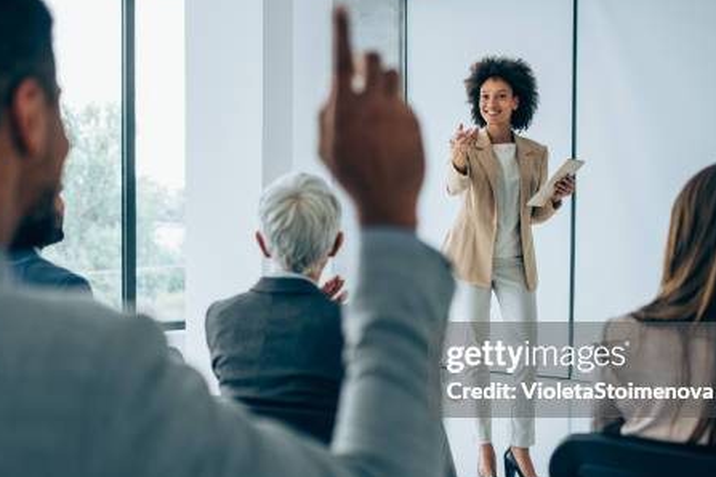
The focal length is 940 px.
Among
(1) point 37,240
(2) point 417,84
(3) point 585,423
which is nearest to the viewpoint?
(1) point 37,240

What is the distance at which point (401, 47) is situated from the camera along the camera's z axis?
5.81m

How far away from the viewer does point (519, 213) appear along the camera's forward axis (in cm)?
394

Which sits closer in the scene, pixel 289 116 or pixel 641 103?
pixel 289 116

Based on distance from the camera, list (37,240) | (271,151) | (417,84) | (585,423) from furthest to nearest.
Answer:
(417,84), (585,423), (271,151), (37,240)

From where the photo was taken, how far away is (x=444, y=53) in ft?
18.4

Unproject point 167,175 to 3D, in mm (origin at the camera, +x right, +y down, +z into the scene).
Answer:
(-1227, -407, 6067)

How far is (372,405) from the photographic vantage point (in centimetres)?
51

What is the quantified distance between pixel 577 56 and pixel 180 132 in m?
2.55

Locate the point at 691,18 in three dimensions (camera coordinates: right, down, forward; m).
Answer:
(1.62, -1.07, 4.66)

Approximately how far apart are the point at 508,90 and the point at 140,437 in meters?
3.77

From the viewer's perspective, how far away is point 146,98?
19.3ft

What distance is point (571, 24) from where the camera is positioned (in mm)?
5063

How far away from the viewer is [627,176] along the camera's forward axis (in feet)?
16.0

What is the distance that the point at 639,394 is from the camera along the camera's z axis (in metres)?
1.68

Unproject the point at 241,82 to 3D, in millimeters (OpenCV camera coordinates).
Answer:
(-490, -653, 3961)

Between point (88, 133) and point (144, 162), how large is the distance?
16.3 inches

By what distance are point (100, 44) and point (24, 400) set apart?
18.2ft

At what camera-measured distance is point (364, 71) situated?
55 centimetres

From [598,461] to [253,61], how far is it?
282 cm

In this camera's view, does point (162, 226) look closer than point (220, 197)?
No

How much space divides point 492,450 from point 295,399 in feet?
7.11

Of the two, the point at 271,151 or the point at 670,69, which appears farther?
the point at 670,69
